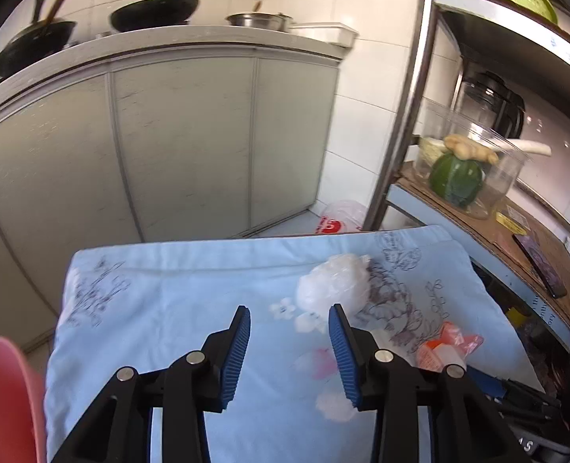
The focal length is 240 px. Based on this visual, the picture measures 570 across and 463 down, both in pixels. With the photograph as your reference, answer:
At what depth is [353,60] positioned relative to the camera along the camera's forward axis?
2.351 feet

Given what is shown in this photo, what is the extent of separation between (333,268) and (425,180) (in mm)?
300

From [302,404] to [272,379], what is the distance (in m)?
0.031

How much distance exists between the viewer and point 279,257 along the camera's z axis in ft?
0.858

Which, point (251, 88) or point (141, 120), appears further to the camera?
point (251, 88)

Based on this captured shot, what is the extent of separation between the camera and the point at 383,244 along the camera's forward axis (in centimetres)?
29.3

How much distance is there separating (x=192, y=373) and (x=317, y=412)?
13.4cm

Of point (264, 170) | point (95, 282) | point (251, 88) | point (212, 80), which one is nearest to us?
point (95, 282)

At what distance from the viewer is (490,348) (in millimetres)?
181

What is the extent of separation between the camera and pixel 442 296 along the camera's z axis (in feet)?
0.804

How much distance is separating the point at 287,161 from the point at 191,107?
1.437 ft

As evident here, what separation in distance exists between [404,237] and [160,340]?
0.312 meters

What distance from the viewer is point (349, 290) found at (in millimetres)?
187

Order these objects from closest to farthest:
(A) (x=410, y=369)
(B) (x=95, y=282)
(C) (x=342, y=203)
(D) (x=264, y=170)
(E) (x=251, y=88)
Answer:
(A) (x=410, y=369)
(B) (x=95, y=282)
(E) (x=251, y=88)
(D) (x=264, y=170)
(C) (x=342, y=203)

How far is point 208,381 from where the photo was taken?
6.7 cm

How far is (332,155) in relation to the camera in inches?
39.01

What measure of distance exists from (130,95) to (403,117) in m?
0.566

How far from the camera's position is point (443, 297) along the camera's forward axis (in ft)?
0.801

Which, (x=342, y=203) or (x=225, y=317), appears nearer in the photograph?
(x=225, y=317)

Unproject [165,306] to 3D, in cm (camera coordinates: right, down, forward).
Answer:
(-11.3, 6.8, 20.1)

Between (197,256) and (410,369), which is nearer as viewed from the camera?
(410,369)

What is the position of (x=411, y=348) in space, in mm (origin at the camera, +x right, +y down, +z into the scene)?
(123, 111, 194)

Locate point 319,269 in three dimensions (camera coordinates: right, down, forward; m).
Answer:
(0.030, 0.033, 0.207)
